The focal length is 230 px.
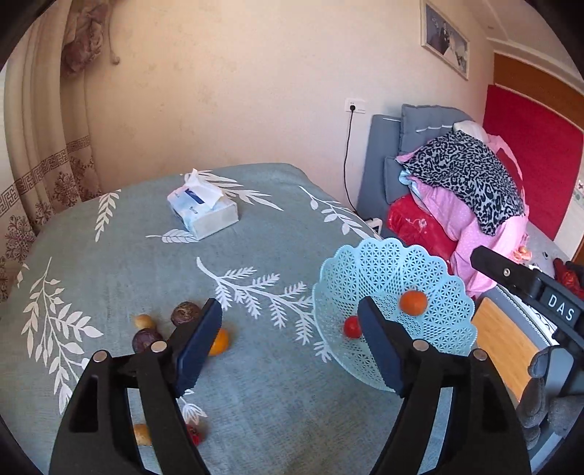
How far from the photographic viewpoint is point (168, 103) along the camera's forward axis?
79.5 cm

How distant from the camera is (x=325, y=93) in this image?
1103 mm

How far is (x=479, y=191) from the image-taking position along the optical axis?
33.18 inches

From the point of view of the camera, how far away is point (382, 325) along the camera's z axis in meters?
0.085

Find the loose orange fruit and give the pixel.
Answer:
(219, 341)

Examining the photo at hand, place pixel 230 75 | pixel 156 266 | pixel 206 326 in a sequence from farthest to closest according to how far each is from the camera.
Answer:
pixel 230 75 > pixel 156 266 > pixel 206 326

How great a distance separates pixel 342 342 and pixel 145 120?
114.8 centimetres

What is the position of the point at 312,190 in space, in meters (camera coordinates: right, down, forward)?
(0.055, -0.123, 0.533)

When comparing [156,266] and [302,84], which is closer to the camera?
[156,266]

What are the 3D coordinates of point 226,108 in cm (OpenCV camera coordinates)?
(-31.4, -65.6, 94.0)

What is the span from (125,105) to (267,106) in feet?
2.414

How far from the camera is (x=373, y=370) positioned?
0.204 meters

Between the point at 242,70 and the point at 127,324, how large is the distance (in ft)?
3.729

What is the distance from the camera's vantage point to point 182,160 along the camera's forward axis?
992 mm

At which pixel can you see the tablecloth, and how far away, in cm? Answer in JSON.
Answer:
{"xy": [120, 263], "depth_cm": 30.1}

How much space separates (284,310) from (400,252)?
7.25 inches

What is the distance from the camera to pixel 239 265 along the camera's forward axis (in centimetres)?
33.1

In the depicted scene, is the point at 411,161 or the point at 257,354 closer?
the point at 257,354

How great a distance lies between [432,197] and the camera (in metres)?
1.148
